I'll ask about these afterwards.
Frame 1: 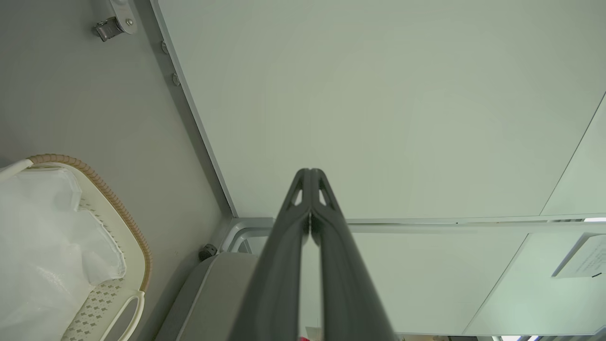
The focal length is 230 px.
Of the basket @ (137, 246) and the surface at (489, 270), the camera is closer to the basket @ (137, 246).
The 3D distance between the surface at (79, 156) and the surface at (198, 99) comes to 32.8 cm.
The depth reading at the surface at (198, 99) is 67.9 cm.
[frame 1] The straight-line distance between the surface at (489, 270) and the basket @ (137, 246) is 129.3 cm.
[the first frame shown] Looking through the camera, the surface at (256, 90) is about 64.3 cm away.
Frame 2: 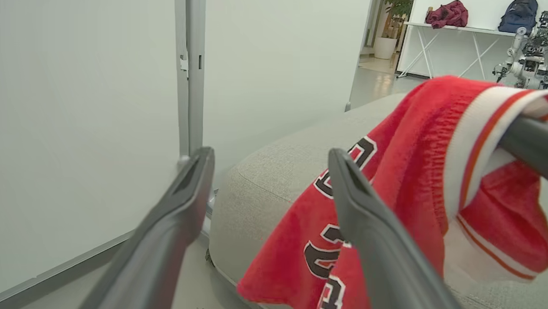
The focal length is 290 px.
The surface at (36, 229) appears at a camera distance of 53.5 cm.
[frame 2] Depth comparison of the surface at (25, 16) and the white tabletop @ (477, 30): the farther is the white tabletop @ (477, 30).
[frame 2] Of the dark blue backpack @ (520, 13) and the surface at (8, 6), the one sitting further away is the dark blue backpack @ (520, 13).
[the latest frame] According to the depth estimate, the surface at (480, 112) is 12.7 cm from the camera.
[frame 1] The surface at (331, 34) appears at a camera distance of 54.6 cm.
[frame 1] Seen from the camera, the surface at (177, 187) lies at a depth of 71.7 cm.
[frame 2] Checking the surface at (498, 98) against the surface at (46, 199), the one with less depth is the surface at (498, 98).
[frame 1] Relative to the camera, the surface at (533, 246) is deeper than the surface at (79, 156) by 42.6 cm.
